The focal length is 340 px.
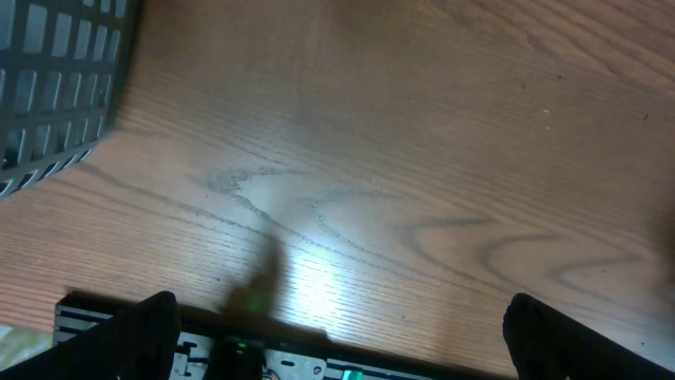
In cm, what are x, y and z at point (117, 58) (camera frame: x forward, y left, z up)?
(29.4, 19.3, 11.5)

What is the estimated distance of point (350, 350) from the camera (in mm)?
424

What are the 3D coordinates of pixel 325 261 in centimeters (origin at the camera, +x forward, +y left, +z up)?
(38.9, 1.6, -8.0)

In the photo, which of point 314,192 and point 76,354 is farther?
point 314,192

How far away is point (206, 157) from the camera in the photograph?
1.149 feet

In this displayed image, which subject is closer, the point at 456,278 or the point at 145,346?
the point at 145,346

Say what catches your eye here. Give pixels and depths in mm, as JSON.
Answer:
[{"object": "basket", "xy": [58, 95], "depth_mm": 228}]

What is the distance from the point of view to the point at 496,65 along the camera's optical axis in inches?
13.62

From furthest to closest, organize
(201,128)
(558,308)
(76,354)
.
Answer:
(558,308) > (201,128) > (76,354)

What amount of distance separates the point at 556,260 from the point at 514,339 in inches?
15.32

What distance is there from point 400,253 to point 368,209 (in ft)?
0.218

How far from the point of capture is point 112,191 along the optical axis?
0.353 metres

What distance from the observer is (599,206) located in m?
0.396

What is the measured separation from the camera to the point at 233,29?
321mm

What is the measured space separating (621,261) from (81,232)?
0.628 m

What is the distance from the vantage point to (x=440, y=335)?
16.87 inches

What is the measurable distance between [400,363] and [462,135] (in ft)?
0.950

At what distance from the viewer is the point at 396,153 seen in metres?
0.363
